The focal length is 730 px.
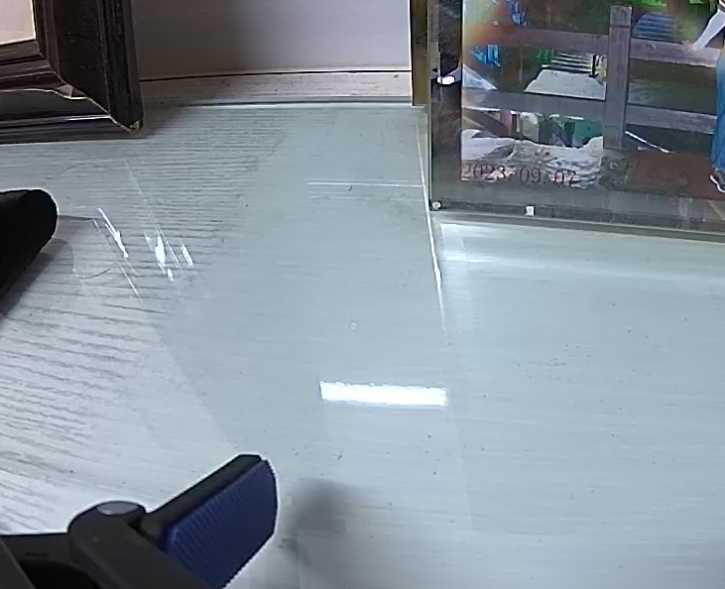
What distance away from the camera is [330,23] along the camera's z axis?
1.189 ft

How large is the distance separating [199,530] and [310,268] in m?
0.143

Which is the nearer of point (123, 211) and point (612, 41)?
point (612, 41)

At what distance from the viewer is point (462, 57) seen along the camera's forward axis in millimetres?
222

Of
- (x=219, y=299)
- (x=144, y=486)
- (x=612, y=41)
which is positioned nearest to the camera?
(x=144, y=486)

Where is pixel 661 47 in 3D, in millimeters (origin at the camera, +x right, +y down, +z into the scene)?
(86, -74, 200)

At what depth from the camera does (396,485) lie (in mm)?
167

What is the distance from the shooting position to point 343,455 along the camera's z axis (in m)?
0.176

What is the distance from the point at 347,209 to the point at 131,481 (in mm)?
126

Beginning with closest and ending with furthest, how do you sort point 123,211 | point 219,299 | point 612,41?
point 612,41, point 219,299, point 123,211

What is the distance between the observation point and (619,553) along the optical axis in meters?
0.143

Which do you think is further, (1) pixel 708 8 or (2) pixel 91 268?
(2) pixel 91 268

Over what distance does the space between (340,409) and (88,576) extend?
0.357 feet

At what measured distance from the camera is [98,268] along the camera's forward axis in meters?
0.256

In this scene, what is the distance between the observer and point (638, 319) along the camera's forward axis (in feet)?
0.650

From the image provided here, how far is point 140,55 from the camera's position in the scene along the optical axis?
15.90 inches

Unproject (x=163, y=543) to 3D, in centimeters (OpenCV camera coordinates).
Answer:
(-2.7, 3.2, 9.0)

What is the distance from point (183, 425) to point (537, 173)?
132 mm

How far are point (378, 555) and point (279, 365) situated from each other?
0.224 ft

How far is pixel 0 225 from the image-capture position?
246 millimetres

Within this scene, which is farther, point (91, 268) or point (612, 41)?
point (91, 268)

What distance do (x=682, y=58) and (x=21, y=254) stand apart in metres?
0.235

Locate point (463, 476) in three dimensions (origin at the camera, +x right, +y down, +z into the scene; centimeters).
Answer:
(2.2, 4.2, 16.6)
